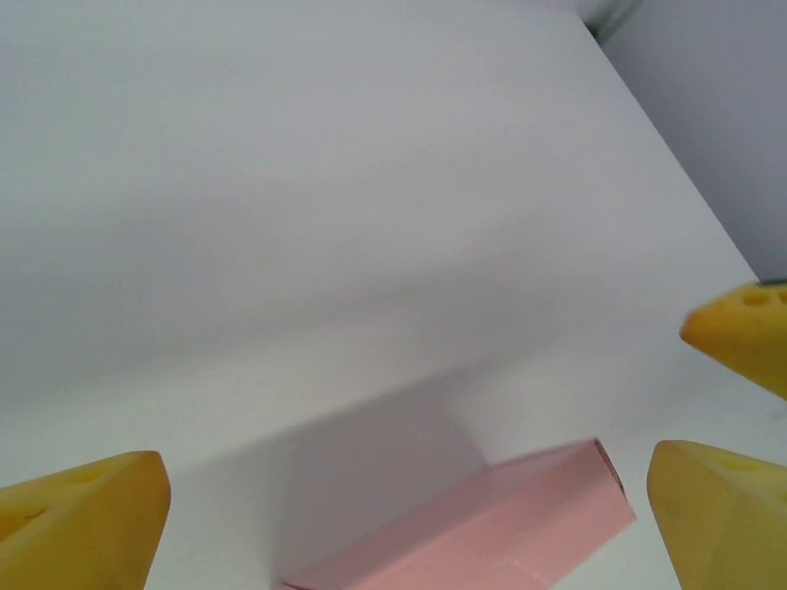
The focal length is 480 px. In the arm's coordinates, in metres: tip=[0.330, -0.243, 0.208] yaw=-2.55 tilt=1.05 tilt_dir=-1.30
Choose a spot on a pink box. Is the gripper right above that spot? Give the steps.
Pink box: pixel (518, 525)
Where the gripper would land: (218, 528)
Offset right in the image ≈ 0.107 m
Offset up in the image ≈ -0.001 m
Image right, in the arm's axes = (cos(yaw), sin(yaw)) = (cos(-2.55), sin(-2.55)) = (-0.830, -0.558)
Image up, in the arm's axes = (-sin(yaw), cos(yaw)) = (0.558, -0.830)
Move = offset right × image right + offset up × image up = 0.107 × (-0.830, -0.558) + (-0.001) × (0.558, -0.830) = (-0.089, -0.059) m
Target = tip + move = (0.330, -0.243) + (-0.089, -0.059) = (0.241, -0.302) m
Distance to move = √((-0.089)² + (-0.059)²) = 0.107 m
Lined up (within 0.02 m)? 0.107 ≥ 0.02, so no
